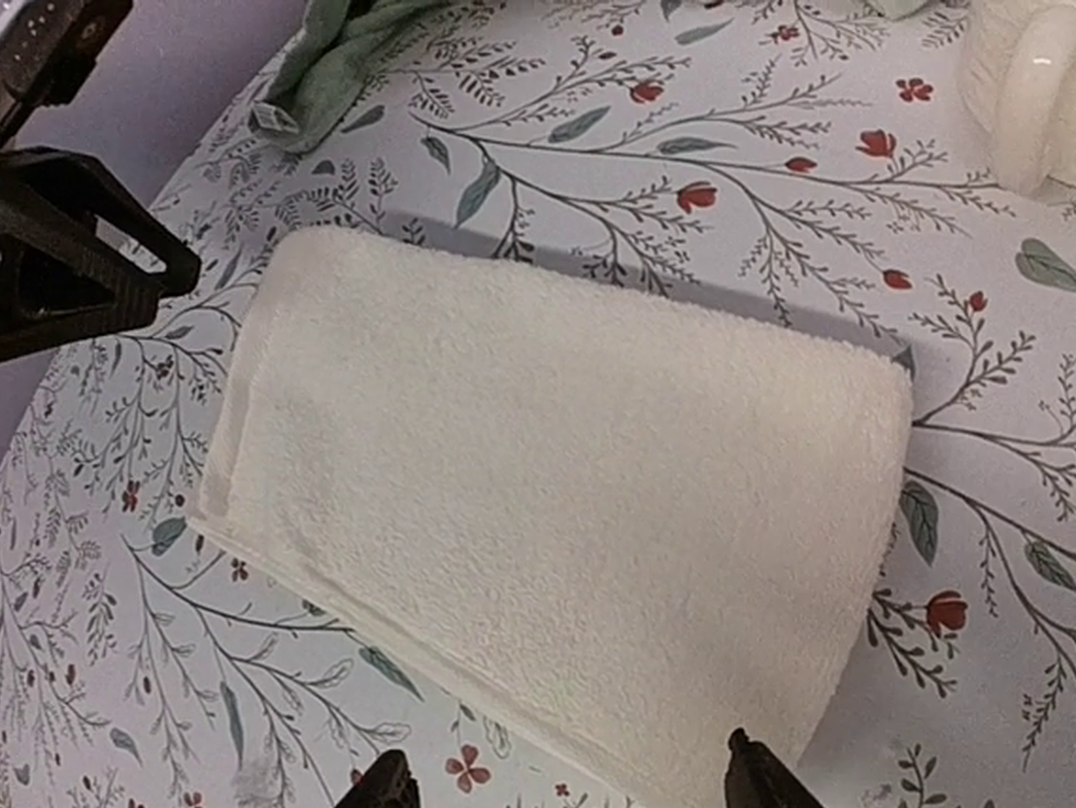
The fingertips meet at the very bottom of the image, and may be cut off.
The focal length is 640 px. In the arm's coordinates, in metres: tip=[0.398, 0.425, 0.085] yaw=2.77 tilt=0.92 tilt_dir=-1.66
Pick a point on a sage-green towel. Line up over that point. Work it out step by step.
Sage-green towel: at (316, 89)
Going straight down, the gripper lands at: (657, 756)
Gap right in the picture ≈ -0.180 m
Gap up in the picture ≈ 0.362 m
Picture right, in the arm's axes = (cos(yaw), sin(yaw)) = (cos(2.77), sin(2.77)) = (-0.932, 0.363)
Picture up, in the arm's axes = (-sin(yaw), cos(yaw)) = (-0.363, -0.932)
Move = gap right × picture right + gap up × picture up = -0.180 × (-0.932, 0.363) + 0.362 × (-0.363, -0.932) = (0.036, -0.403) m
New position = tip + move = (0.398, 0.425) + (0.036, -0.403) = (0.434, 0.022) m
Distance to move = √(0.036² + (-0.403)²) = 0.405 m
Lined up to begin with (within 0.02 m)? 0.405 ≥ 0.02, so no
